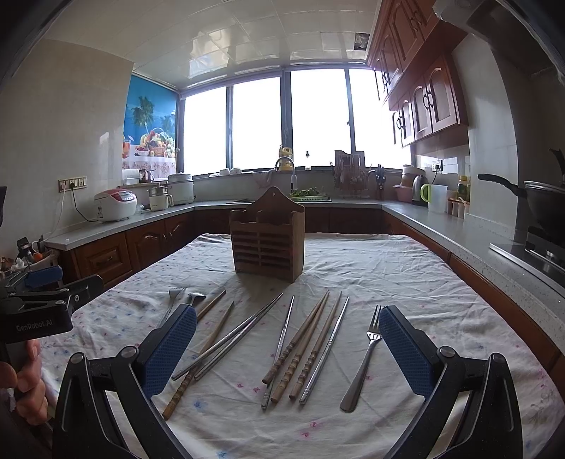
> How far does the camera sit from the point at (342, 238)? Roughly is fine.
72 centimeters
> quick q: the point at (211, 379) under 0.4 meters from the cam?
yes
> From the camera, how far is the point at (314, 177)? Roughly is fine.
191 centimeters
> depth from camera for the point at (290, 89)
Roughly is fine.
191 centimeters
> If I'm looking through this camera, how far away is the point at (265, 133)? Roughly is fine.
212 centimeters
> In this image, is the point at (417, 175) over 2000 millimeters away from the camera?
no
